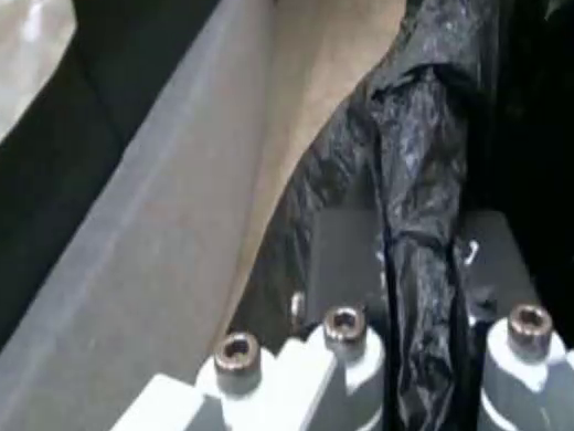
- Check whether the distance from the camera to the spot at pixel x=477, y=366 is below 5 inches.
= yes
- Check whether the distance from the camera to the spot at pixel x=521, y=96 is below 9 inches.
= yes
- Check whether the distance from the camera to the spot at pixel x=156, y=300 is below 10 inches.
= no
